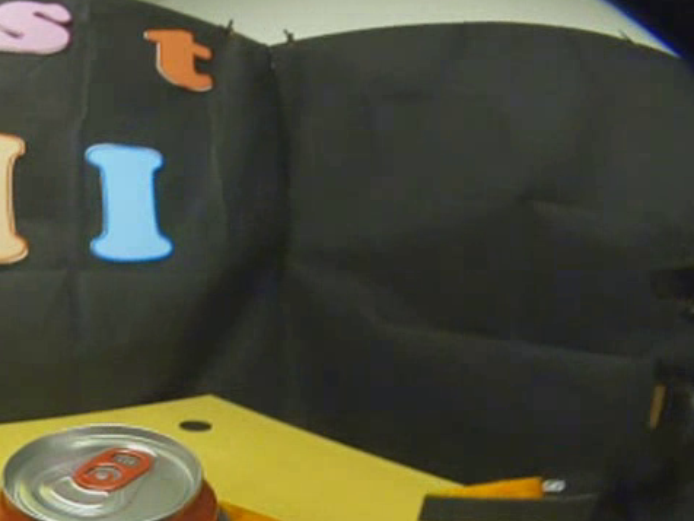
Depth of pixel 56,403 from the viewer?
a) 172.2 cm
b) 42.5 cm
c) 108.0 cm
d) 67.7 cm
d
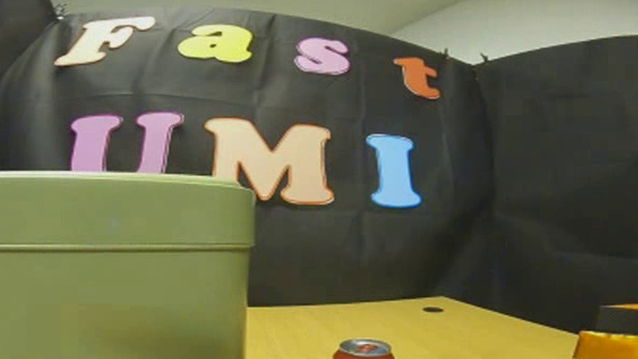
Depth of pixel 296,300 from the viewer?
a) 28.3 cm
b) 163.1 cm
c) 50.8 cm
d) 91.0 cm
d
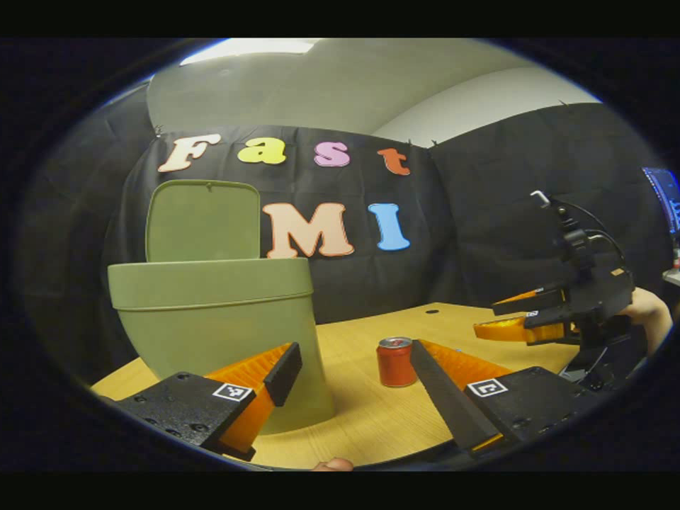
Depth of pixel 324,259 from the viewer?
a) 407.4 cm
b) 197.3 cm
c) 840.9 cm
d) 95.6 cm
d
